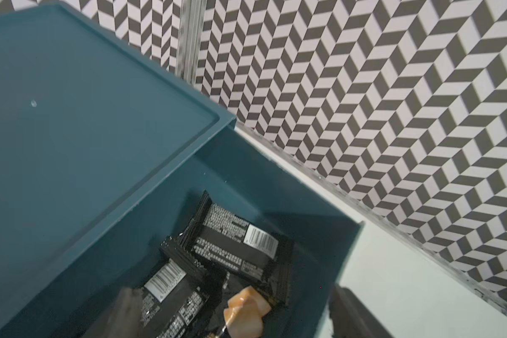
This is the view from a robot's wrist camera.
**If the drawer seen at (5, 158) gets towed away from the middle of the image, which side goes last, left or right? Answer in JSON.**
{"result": "right"}

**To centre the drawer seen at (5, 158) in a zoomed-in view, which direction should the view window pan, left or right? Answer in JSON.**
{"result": "left"}

